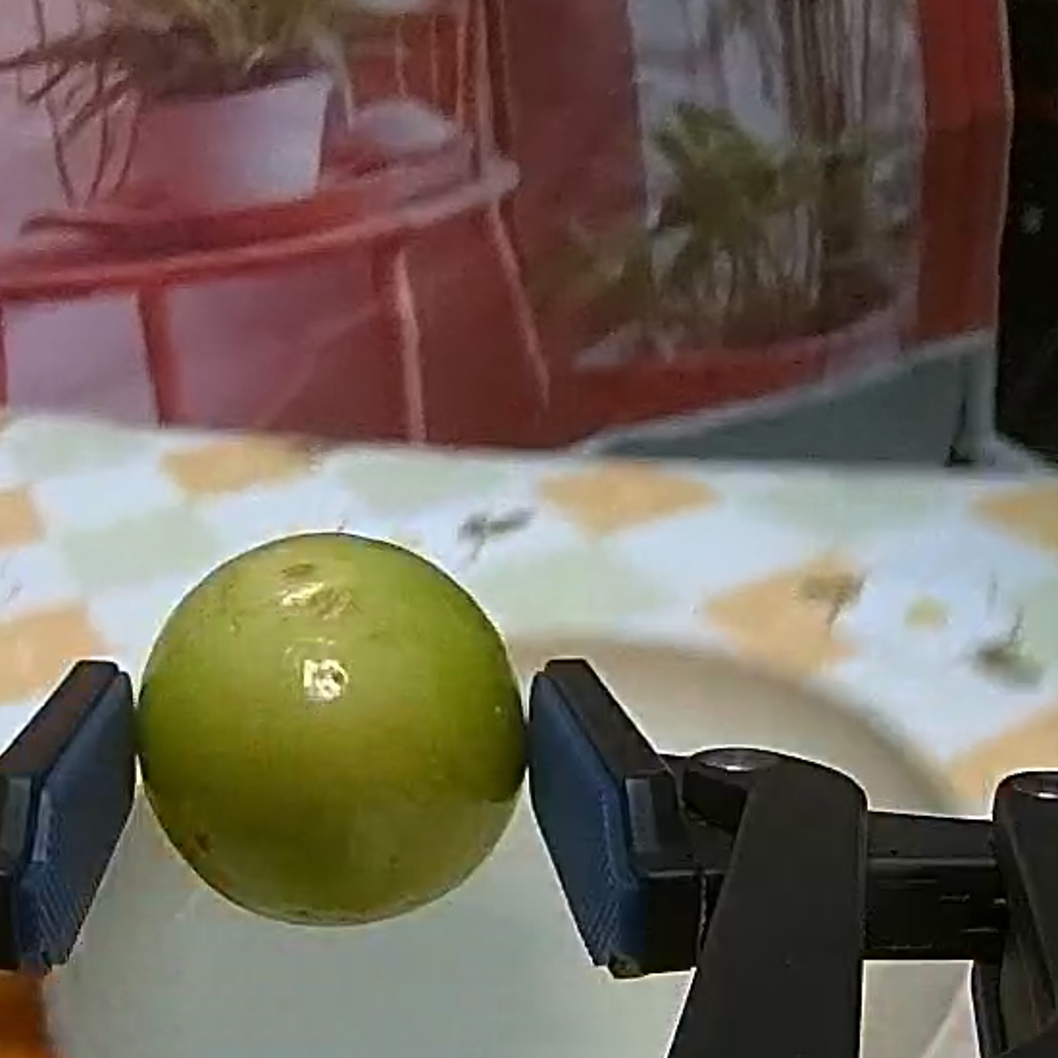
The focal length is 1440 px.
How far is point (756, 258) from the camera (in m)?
1.201
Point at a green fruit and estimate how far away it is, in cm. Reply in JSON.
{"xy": [331, 728], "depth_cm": 13.0}
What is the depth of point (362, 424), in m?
1.135
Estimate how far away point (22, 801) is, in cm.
10.4
